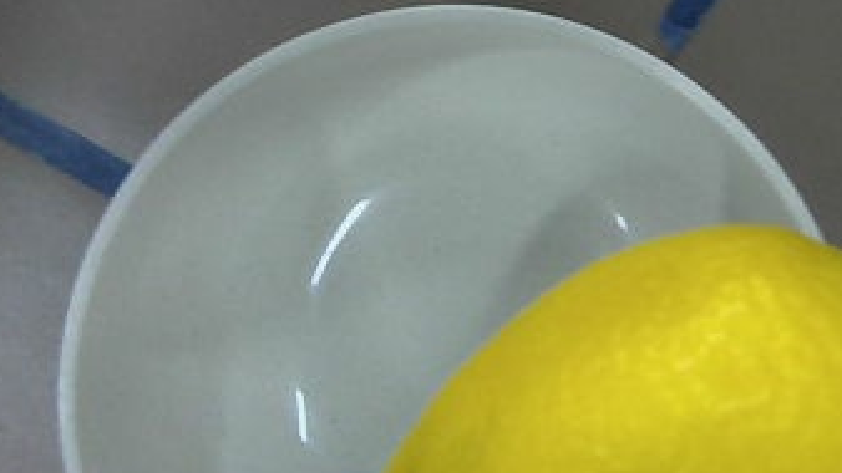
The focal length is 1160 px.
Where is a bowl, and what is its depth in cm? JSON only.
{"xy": [362, 202], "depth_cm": 28.2}
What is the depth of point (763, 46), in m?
0.29
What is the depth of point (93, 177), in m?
0.29
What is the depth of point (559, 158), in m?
0.28
